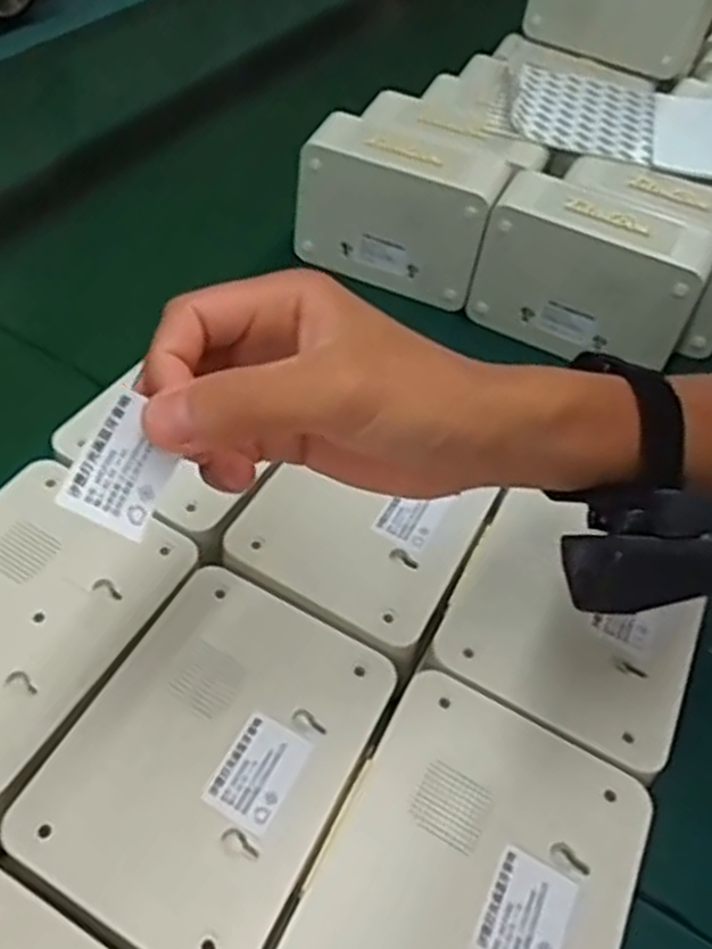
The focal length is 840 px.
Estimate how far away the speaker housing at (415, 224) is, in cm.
62.0
